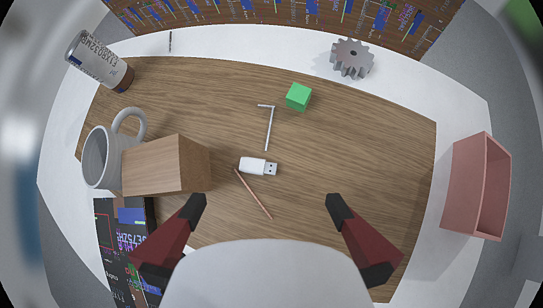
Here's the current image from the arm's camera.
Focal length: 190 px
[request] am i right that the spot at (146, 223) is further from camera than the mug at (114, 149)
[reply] Yes
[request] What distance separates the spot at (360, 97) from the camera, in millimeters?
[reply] Roughly 191 mm.
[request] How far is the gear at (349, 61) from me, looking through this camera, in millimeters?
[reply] Depth: 181 mm.
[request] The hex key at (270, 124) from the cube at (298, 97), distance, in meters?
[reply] They're about 0.041 m apart.
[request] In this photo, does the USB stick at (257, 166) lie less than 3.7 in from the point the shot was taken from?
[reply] No
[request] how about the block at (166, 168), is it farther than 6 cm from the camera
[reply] Yes
